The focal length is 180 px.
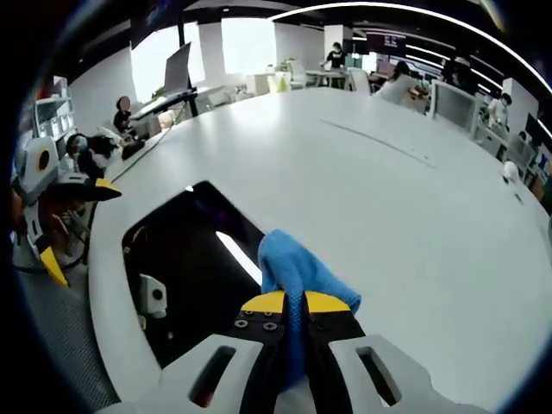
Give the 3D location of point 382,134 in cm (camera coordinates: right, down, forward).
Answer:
(22.2, -17.8, 35.7)

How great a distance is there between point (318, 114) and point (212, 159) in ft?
1.072

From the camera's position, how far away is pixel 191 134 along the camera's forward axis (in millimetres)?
422

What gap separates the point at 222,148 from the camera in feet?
1.068

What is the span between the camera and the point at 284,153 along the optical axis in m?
0.292

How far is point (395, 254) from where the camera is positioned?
154 mm

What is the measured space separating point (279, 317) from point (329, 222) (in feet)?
0.419

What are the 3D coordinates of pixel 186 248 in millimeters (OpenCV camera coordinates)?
(-104, 39, 165)

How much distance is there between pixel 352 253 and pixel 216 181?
0.671ft

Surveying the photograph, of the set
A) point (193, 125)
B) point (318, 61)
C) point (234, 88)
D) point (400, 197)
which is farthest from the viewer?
point (318, 61)

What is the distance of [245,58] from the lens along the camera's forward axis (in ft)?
11.194

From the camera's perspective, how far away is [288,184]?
235mm

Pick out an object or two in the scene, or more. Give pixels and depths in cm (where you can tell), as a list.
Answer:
- mirror (185, 267)
- table (389, 189): 22.2 cm
- cloth (297, 267): 12.6 cm

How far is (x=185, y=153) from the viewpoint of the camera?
1.091 ft

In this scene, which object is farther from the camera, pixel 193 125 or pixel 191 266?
pixel 193 125

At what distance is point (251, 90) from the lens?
3781 millimetres

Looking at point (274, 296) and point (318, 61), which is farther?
point (318, 61)

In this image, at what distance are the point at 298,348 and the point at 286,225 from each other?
12.5 centimetres
